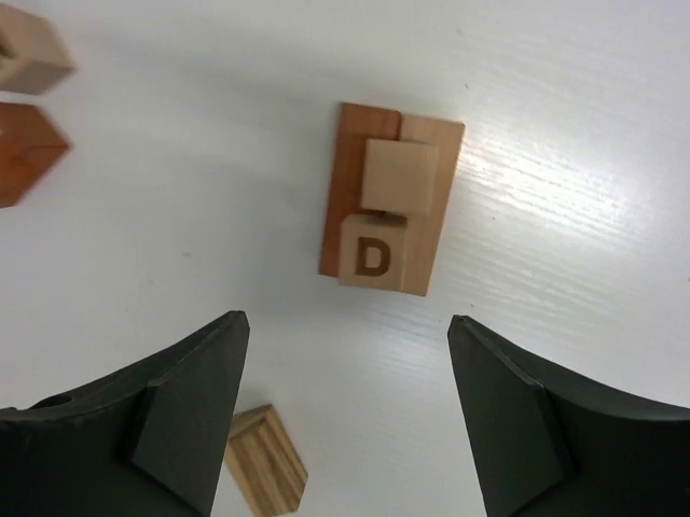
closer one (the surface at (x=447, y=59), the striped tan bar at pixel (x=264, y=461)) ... The surface at (x=447, y=59)
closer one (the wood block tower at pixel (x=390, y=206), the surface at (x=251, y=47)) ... The wood block tower at pixel (x=390, y=206)
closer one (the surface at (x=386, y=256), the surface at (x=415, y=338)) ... The surface at (x=386, y=256)
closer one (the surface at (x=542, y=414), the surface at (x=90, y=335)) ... The surface at (x=542, y=414)
